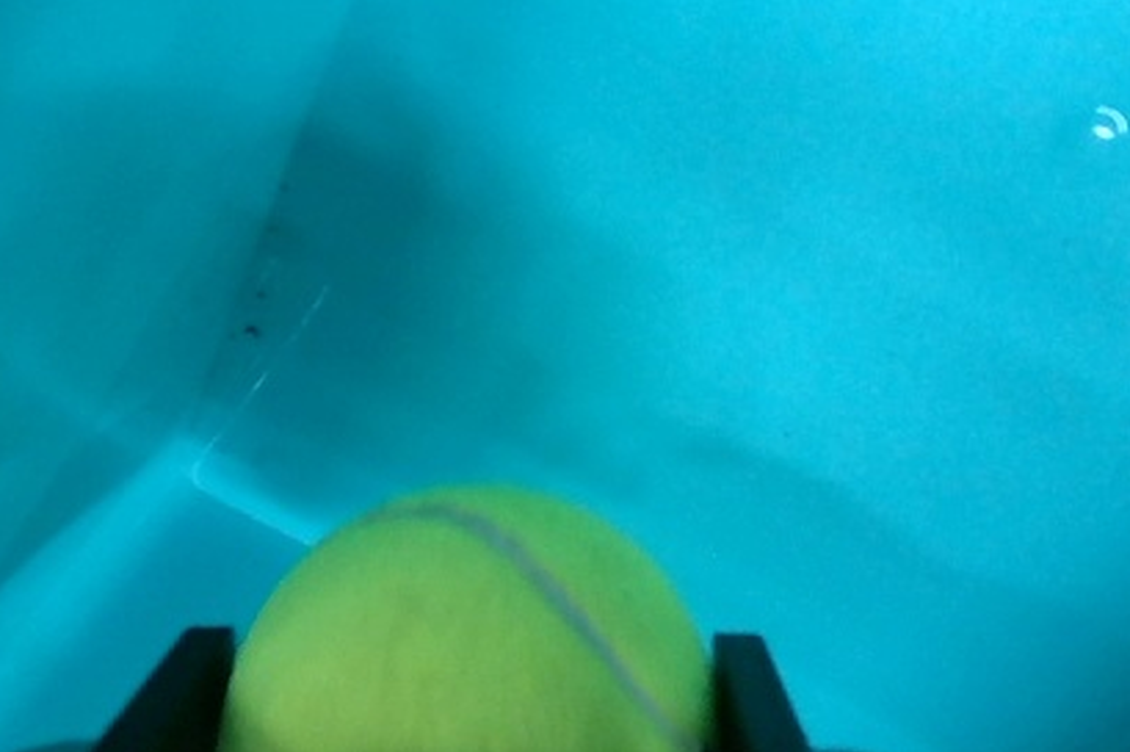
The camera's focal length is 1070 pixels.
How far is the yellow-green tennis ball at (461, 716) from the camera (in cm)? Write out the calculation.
Physical span ≈ 6.3 cm
Edge pixels: (227, 716), (708, 716)
Apparent span = 708 - 227 = 481 px
Distance = focal length * physical span / apparent span = 1070 * 6.3 / 481 = 14.0 cm
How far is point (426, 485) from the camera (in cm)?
21.8
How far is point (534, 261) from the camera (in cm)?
18.8
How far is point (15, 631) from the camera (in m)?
0.18
